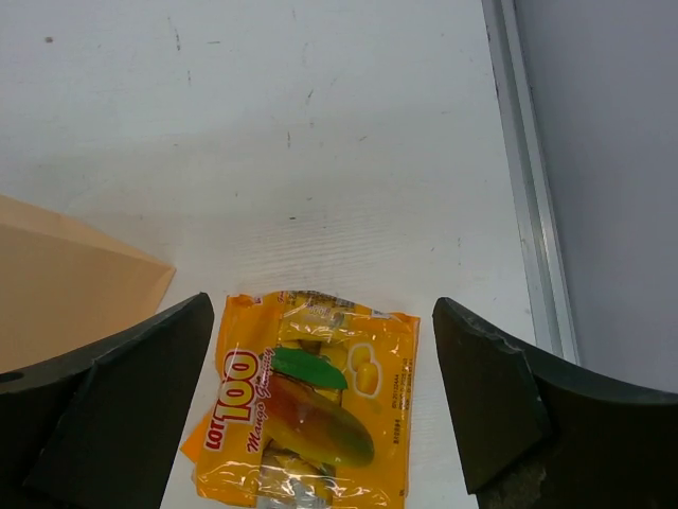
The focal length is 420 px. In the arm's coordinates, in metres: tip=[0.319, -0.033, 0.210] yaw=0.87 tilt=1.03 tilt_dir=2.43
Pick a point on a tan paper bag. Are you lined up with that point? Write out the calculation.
Tan paper bag: pixel (90, 281)
Where the gripper would land if lowered vertically: (326, 313)
Gap right in the picture ≈ -0.140 m
Gap up in the picture ≈ 0.018 m
Picture right, in the arm's axes = (cos(yaw), sin(yaw)) = (cos(0.87), sin(0.87)) = (0.645, 0.764)
Picture up, in the arm's axes = (-sin(yaw), cos(yaw)) = (-0.764, 0.645)
Move = gap right × picture right + gap up × picture up = -0.140 × (0.645, 0.764) + 0.018 × (-0.764, 0.645) = (-0.104, -0.095) m
Target = tip + move = (0.319, -0.033) + (-0.104, -0.095) = (0.215, -0.128) m
Length of the move = √((-0.104)² + (-0.095)²) = 0.141 m
Lined up (within 0.02 m)? 0.141 ≥ 0.02, so no
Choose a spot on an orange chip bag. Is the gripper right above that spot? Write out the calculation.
Orange chip bag: pixel (304, 428)
Where the gripper would land if lowered vertically: (326, 313)
Gap right in the picture ≈ -0.014 m
Gap up in the picture ≈ -0.075 m
Picture right, in the arm's axes = (cos(yaw), sin(yaw)) = (cos(0.87), sin(0.87)) = (0.645, 0.764)
Picture up, in the arm's axes = (-sin(yaw), cos(yaw)) = (-0.764, 0.645)
Move = gap right × picture right + gap up × picture up = -0.014 × (0.645, 0.764) + (-0.075) × (-0.764, 0.645) = (0.048, -0.059) m
Target = tip + move = (0.319, -0.033) + (0.048, -0.059) = (0.367, -0.092) m
Length of the move = √(0.048² + (-0.059)²) = 0.076 m
Lined up (within 0.02 m)? 0.076 ≥ 0.02, so no
